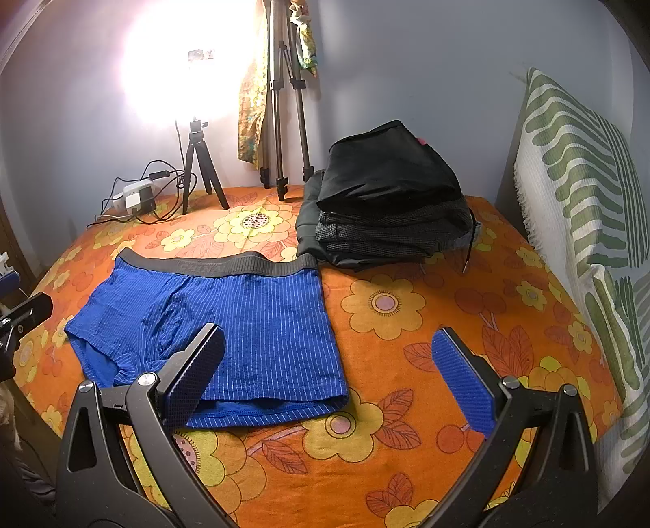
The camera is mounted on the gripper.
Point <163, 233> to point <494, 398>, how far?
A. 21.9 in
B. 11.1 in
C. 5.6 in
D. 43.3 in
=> A
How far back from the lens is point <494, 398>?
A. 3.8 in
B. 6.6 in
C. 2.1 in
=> C
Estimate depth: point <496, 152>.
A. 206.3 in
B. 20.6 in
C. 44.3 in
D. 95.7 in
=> B
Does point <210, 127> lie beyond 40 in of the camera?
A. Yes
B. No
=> B
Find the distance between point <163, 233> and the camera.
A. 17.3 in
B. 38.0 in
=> A
